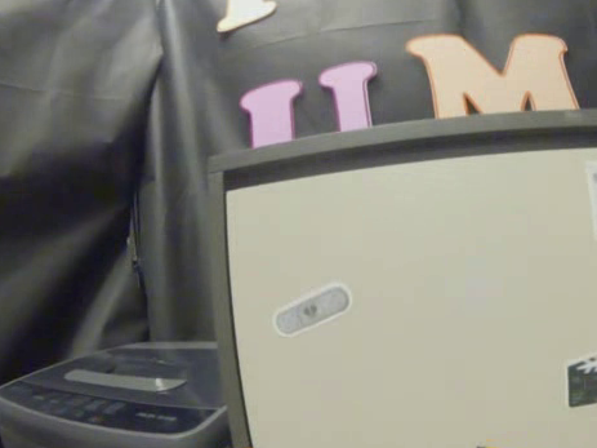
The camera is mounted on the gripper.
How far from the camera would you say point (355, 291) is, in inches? I'd estimate 10.6 in.
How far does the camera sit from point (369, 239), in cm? 27.5 cm or so.
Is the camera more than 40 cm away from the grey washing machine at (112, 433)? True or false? false
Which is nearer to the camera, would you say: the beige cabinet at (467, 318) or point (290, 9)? It looks like the beige cabinet at (467, 318) is nearer.
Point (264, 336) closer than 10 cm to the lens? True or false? false
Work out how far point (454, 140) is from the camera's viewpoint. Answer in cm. It's about 26.7 cm away.
